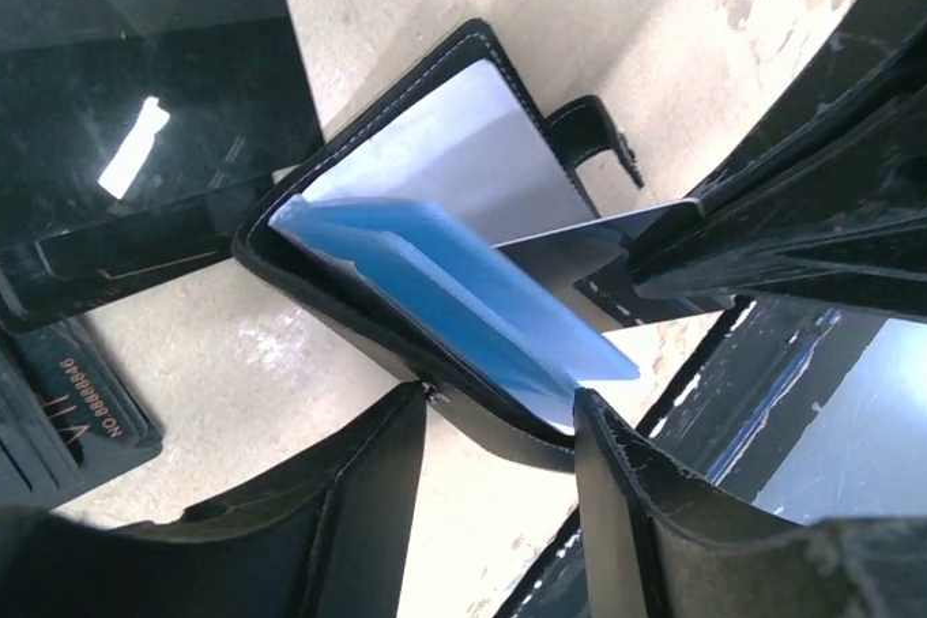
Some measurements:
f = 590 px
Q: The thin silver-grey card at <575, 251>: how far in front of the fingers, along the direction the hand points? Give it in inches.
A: 1.3 in.
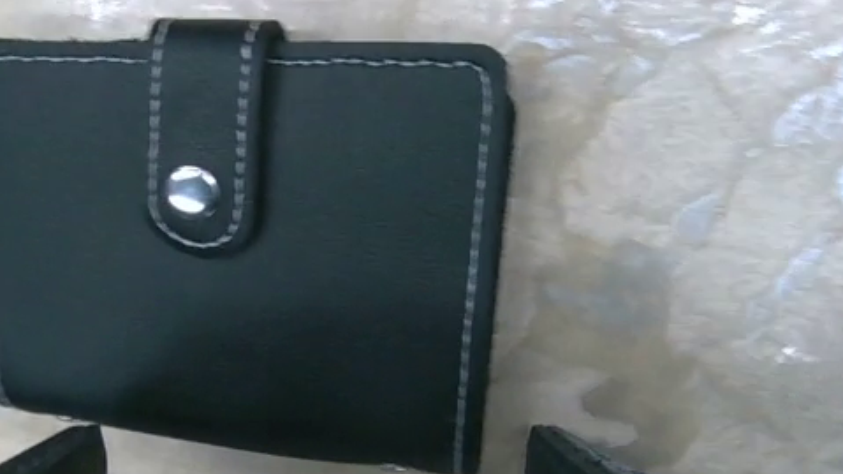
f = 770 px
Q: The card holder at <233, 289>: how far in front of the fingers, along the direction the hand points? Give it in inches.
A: 0.7 in.
